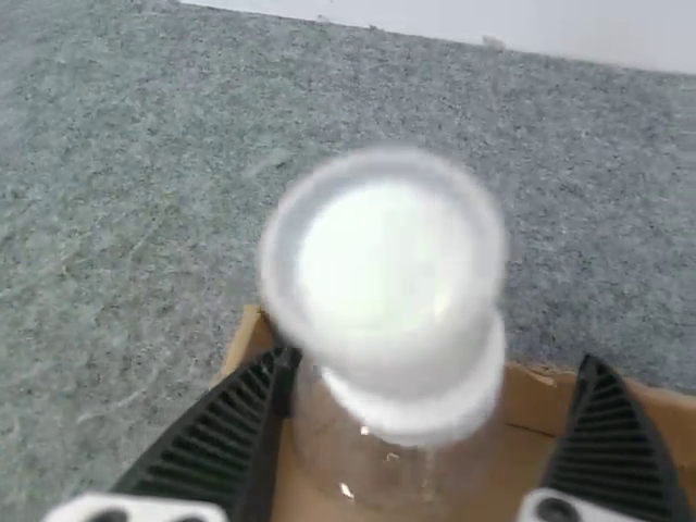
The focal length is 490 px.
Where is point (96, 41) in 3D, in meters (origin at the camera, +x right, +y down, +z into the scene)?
(-0.154, -0.130, 0.290)

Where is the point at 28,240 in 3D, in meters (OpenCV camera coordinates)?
(-0.146, -0.010, 0.219)

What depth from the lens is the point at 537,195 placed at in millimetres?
241

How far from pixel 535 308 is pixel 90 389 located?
7.12 inches

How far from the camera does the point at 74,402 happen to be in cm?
18.3

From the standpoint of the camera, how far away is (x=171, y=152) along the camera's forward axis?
0.25 m

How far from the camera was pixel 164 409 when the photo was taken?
0.600 feet

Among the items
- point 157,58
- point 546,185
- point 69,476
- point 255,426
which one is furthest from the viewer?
point 157,58

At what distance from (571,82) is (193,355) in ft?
0.79

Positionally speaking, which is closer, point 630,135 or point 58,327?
point 58,327

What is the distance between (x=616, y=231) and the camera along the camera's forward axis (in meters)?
0.23

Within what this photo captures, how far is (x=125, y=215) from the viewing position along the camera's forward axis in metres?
0.23

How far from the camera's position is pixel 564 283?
0.708 ft

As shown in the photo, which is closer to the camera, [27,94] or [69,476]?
[69,476]

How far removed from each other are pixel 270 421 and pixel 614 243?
18.6cm

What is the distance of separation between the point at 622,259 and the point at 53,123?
0.945ft

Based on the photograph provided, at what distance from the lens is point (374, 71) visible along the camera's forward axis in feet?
0.92

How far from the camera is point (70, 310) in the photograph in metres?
0.20

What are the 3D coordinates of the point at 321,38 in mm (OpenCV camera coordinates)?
(-22, -131, 289)

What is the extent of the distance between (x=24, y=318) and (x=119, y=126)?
11.0cm

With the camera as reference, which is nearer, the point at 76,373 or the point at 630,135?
the point at 76,373

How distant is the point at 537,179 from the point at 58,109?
0.25m

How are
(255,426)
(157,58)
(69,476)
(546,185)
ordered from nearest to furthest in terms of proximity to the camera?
(255,426)
(69,476)
(546,185)
(157,58)
